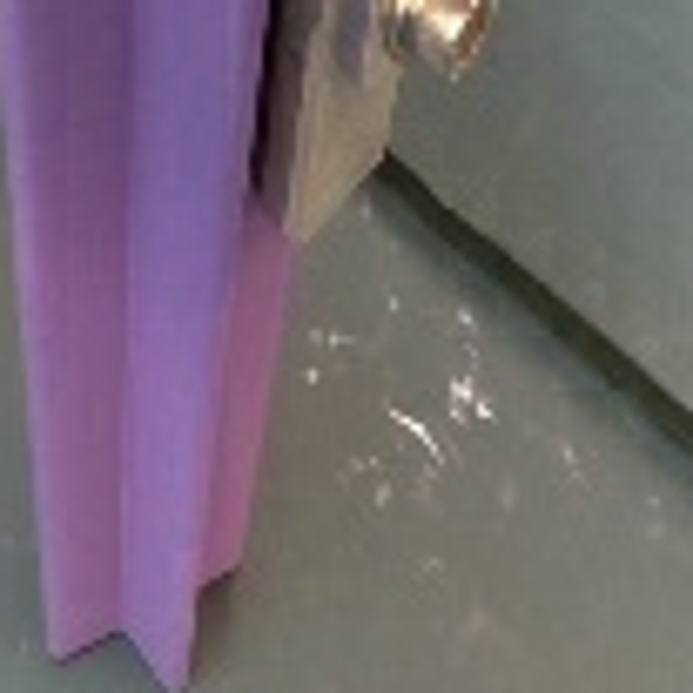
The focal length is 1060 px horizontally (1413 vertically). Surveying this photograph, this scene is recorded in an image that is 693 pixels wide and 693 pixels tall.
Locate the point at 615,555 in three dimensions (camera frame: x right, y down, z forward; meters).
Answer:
(0.056, 0.033, 0.242)

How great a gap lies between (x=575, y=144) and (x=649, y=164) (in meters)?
0.016

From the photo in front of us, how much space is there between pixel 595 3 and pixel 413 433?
87 mm

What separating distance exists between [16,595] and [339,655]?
6.7cm

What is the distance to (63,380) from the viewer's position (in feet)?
0.497

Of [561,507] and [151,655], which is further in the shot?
[561,507]

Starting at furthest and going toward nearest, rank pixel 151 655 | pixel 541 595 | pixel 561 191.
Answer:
pixel 561 191
pixel 541 595
pixel 151 655

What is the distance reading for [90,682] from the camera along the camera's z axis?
207 mm

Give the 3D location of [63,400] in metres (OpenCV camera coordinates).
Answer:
(-0.042, 0.006, 0.155)

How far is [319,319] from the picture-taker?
25.9 centimetres

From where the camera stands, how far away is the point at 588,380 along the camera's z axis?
0.263 meters

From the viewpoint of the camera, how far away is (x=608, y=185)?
25.5 centimetres

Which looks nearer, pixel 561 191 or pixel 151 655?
pixel 151 655

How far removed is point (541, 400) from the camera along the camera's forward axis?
0.845ft

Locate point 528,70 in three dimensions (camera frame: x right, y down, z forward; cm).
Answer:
(4.2, -5.0, 26.2)

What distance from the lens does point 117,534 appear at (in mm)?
184

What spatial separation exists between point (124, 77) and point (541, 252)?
0.156 metres

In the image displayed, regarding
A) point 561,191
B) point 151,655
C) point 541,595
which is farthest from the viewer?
point 561,191

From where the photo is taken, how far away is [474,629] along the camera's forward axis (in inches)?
8.97

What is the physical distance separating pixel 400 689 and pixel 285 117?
12.1 cm

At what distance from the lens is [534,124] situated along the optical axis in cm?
26.1
